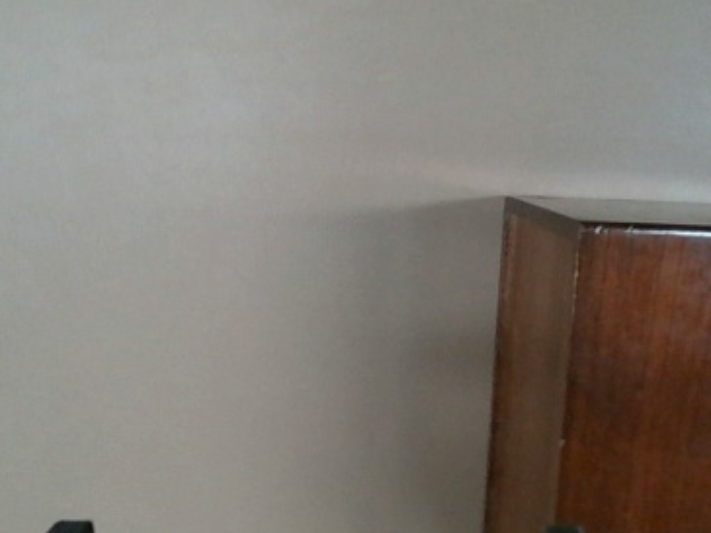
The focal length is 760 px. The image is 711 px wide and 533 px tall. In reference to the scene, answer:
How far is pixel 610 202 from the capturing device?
1.795 feet

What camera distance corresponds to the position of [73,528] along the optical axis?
0.476ft

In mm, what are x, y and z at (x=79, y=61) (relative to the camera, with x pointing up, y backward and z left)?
(155, -574, 208)

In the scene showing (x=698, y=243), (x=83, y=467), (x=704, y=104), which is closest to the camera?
(x=698, y=243)

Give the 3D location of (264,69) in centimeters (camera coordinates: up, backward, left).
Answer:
(14.8, -57.1, 6.8)

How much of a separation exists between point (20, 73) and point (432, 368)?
389mm

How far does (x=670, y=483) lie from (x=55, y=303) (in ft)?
1.515

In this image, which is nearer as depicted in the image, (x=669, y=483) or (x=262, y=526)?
(x=669, y=483)

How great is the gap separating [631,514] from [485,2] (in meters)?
0.370

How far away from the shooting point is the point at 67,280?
598mm

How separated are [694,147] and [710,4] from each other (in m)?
0.104

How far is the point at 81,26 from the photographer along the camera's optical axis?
1.870 ft

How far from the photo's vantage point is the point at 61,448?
0.618 metres

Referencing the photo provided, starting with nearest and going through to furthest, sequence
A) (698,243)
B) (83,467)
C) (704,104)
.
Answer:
(698,243) → (704,104) → (83,467)

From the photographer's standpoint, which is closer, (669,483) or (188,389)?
(669,483)

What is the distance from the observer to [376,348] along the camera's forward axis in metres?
0.600

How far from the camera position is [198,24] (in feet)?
1.862

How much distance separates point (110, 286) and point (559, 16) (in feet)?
1.313

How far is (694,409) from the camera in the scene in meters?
0.383

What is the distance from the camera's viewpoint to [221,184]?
1.917 ft

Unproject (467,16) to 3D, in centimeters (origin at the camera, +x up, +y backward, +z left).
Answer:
(18.5, -56.2, -8.3)

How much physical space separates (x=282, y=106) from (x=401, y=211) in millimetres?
120

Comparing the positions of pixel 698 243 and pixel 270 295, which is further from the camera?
pixel 270 295
